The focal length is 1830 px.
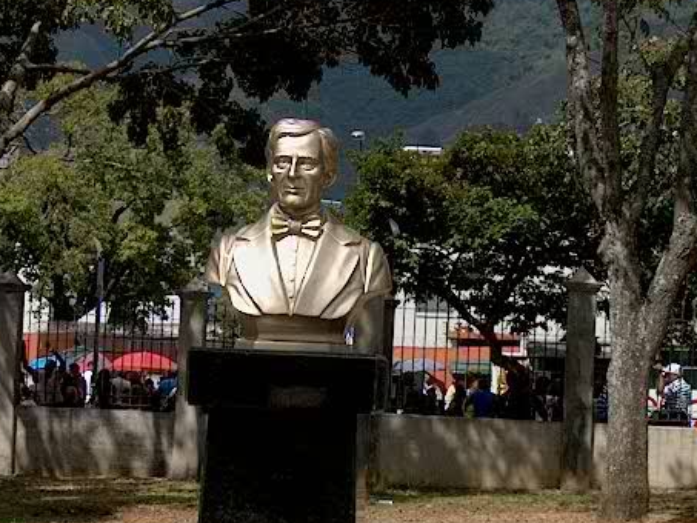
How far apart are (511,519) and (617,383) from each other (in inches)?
69.6

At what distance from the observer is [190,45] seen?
20591mm

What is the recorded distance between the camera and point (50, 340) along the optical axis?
75.7ft

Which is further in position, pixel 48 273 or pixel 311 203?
pixel 48 273

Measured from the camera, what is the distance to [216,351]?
6.68 metres

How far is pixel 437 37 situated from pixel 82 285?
27811 millimetres

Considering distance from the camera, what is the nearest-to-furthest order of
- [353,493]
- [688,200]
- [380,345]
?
1. [353,493]
2. [688,200]
3. [380,345]

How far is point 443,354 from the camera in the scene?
94.0ft

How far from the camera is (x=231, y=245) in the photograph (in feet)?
25.8

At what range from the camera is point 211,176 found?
159ft

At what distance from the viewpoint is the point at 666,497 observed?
19.6 metres

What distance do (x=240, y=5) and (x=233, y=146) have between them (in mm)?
2103

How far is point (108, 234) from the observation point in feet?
153

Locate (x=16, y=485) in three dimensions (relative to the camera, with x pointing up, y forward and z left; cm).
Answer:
(-251, 2051, 373)

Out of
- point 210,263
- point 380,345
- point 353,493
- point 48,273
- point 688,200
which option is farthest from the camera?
point 48,273

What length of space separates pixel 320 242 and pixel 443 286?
32.5 meters

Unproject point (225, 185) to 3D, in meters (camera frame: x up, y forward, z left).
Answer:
(2.03, 48.73, 3.28)

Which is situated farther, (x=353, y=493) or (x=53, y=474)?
(x=53, y=474)

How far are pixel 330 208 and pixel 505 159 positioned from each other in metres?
34.6

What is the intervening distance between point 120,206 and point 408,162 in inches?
350

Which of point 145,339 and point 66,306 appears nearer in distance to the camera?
point 145,339

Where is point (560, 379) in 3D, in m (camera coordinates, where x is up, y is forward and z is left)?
(-1.41, 22.11, -2.55)

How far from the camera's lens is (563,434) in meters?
21.0
